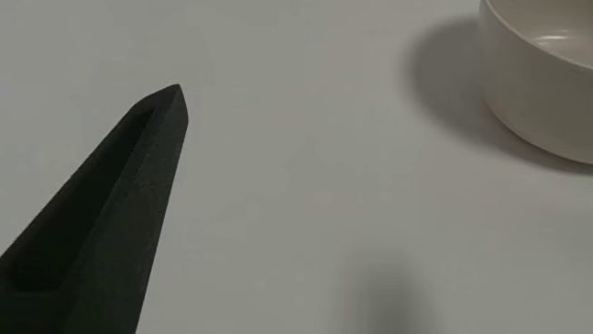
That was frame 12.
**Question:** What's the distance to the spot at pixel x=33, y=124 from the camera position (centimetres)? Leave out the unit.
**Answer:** 28.7

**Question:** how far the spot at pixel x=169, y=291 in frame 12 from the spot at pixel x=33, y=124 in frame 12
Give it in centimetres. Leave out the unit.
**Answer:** 12.1

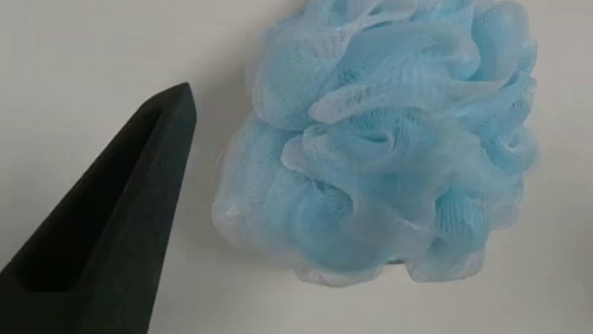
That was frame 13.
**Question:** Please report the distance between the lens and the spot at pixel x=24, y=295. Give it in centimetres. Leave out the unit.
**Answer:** 7.8

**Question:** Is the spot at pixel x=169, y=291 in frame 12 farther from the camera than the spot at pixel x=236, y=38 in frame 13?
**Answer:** no

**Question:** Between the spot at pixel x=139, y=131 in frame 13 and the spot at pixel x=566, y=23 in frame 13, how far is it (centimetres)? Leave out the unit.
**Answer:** 30.8

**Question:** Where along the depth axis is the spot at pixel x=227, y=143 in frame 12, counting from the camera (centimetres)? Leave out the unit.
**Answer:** 27.0

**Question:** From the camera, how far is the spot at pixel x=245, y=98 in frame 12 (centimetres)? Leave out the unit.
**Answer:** 29.0

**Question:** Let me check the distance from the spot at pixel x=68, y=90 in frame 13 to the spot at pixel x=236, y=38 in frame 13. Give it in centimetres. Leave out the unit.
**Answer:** 11.3

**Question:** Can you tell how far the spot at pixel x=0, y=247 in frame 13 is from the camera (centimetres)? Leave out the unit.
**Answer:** 38.3

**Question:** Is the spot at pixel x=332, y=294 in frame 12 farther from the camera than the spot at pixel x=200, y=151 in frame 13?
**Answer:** no

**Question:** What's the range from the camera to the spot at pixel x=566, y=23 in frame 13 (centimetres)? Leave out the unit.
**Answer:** 33.6

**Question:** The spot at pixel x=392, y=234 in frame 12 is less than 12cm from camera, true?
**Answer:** no

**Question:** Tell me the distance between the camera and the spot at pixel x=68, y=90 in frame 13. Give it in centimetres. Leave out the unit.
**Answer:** 39.0

